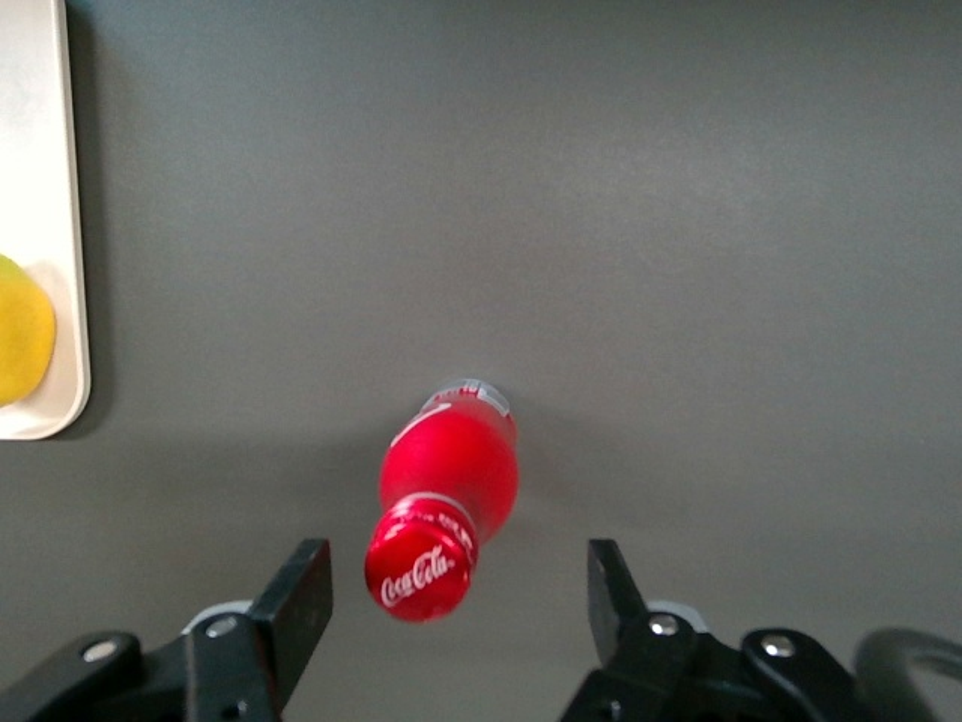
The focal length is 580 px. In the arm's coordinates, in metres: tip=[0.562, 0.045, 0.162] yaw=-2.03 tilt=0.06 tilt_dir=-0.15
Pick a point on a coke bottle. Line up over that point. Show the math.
Coke bottle: pixel (447, 488)
Spot straight below the gripper: (451, 560)
Offset right in the image: about -0.002 m
Offset up in the image: about 0.017 m
Image right, in the arm's axes = (cos(yaw), sin(yaw)) = (cos(-2.03), sin(-2.03)) = (-0.443, -0.896)
Image up, in the arm's axes = (-sin(yaw), cos(yaw)) = (0.896, -0.443)
Move = offset right * image right + offset up * image up = -0.002 * (-0.443, -0.896) + 0.017 * (0.896, -0.443) = (0.016, -0.006) m
Target = tip + move = (0.562, 0.045) + (0.016, -0.006) = (0.578, 0.039) m
Distance to move = sqrt(0.016^2 + (-0.006)^2) = 0.017 m
Lined up before the move (within 0.02 m)? 0.017 < 0.02, so yes
